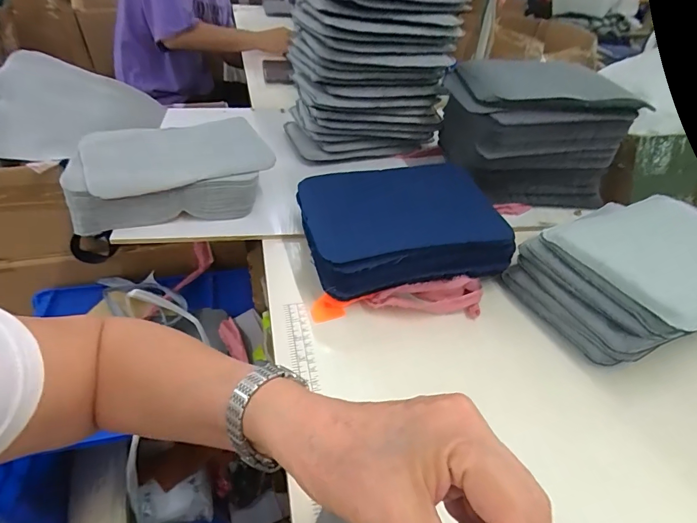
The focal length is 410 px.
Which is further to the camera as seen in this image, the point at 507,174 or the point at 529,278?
the point at 507,174

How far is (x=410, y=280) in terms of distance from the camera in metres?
0.44

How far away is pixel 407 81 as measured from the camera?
642 mm

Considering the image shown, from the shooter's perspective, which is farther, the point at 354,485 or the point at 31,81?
the point at 31,81

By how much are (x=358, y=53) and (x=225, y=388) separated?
0.52 m

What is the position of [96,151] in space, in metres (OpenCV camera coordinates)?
(-0.328, -0.143, 0.528)

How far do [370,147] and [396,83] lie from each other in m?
0.11

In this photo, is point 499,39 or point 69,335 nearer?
point 69,335

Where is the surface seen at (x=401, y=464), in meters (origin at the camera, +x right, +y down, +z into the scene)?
(0.021, 0.080, 0.159)

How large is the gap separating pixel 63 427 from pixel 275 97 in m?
0.87

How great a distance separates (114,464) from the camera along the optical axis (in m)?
0.84

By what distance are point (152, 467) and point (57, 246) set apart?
1.681 feet

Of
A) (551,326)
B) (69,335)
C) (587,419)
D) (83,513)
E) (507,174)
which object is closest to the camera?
(69,335)

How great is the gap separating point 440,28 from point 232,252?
0.60 metres

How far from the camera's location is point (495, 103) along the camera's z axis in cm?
52.9

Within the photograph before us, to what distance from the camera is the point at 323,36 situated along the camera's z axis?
1.814ft

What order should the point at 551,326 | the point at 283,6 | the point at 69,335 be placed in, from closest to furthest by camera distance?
the point at 69,335 < the point at 551,326 < the point at 283,6

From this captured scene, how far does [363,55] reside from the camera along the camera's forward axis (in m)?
0.59

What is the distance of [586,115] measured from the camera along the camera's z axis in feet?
1.79

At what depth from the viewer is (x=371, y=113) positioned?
65.1 cm

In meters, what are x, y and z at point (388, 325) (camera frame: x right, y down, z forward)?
(0.044, 0.070, 0.444)

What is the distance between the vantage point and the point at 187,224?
1.803 feet

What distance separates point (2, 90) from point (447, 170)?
2.875 ft
